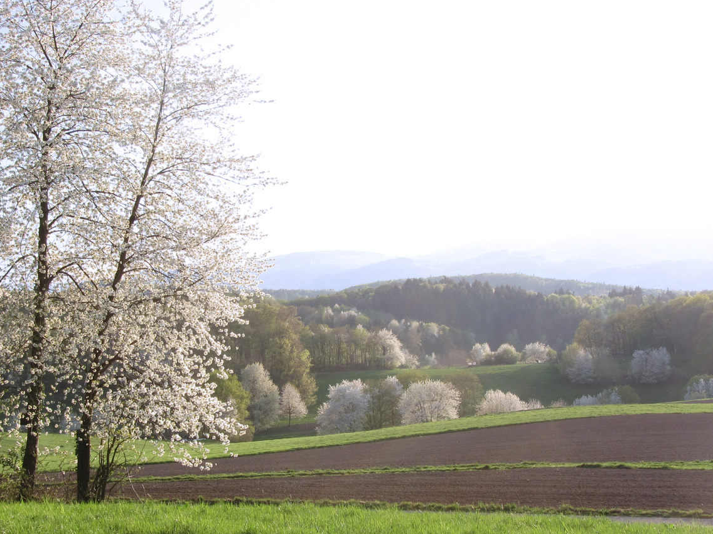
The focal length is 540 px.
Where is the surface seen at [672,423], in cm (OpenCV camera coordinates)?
(1698, 852, 3170)

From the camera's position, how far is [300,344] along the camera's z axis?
239 feet

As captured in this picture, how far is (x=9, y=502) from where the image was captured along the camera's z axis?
30.4 feet

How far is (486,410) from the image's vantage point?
65.8m

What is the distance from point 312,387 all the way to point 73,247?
204ft

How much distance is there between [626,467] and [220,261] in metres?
16.8

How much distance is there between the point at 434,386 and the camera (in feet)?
204

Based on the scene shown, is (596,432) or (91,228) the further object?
(596,432)

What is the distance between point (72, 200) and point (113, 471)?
595 centimetres

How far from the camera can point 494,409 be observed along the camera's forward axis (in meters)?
66.0

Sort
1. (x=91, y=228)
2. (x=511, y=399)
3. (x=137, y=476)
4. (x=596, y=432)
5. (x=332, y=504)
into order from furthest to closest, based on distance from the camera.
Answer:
(x=511, y=399)
(x=596, y=432)
(x=137, y=476)
(x=332, y=504)
(x=91, y=228)

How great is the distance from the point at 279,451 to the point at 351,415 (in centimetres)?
3434

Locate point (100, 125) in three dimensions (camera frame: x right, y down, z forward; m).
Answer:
(-5.29, -2.92, 10.73)

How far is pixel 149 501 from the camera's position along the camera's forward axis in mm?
10038

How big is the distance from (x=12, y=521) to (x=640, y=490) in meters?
16.0

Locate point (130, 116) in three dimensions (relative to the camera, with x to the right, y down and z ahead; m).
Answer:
(-4.93, -3.29, 11.41)

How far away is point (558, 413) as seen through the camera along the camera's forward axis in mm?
38076

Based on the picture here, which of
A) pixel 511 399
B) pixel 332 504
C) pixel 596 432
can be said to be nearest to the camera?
pixel 332 504

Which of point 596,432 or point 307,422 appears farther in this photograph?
point 307,422

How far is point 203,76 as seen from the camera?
41.5 feet

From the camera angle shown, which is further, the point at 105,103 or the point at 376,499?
the point at 376,499

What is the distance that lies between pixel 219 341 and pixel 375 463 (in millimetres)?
14296

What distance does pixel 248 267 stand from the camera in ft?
40.2
